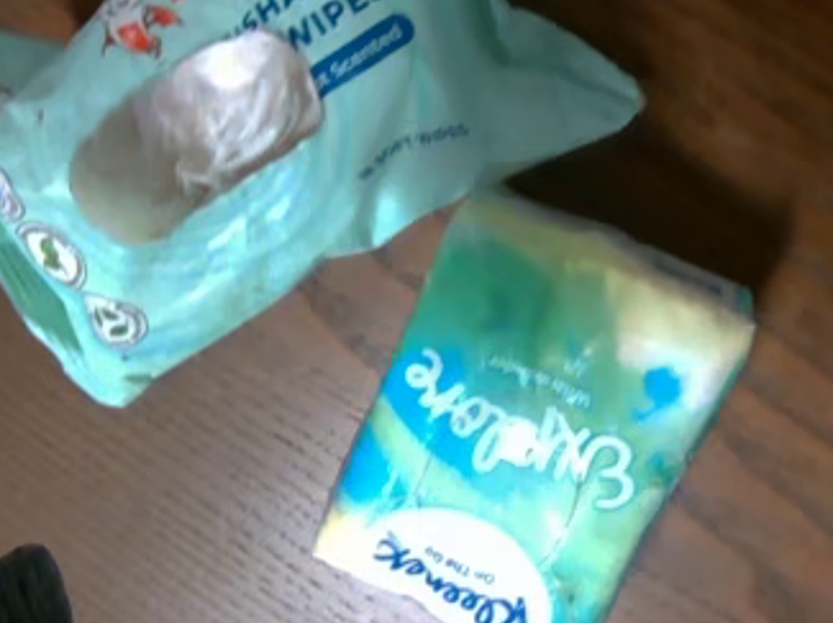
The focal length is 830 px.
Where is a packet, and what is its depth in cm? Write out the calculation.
Location: (572, 347)
Endpoints: (440, 616), (624, 238)
Apparent size = sqrt((624 - 440)**2 + (616 - 238)**2) = 420 px
True size ~ 7.3 cm
Depth = focal length * true size / apparent size = 830 * 7.3 / 420 = 14.4 cm
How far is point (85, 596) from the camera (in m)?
0.201
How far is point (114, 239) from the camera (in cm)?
13.6
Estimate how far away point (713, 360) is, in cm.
12.7
